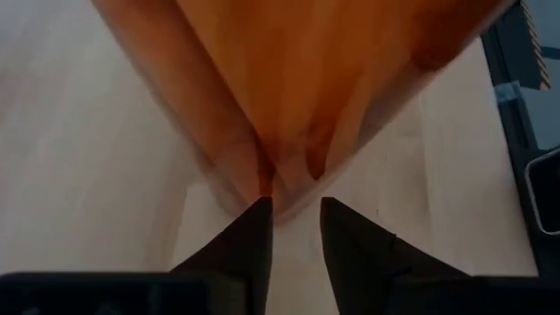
> What's the depth of pixel x=6, y=29 in this frame?
A) 22.4 cm B) 58.9 cm C) 95.4 cm D) 36.4 cm
A) 22.4 cm
> Estimate depth: pixel x=284, y=218.
A) 18.3 cm B) 9.9 cm C) 33.8 cm
A) 18.3 cm
> From where this photo was taken, how far away is pixel x=281, y=287?
A) 7.7 cm B) 36.4 cm C) 16.7 cm D) 79.1 cm
C) 16.7 cm
> Say the depth of pixel x=131, y=231.
A) 11.7 cm B) 17.1 cm
B) 17.1 cm
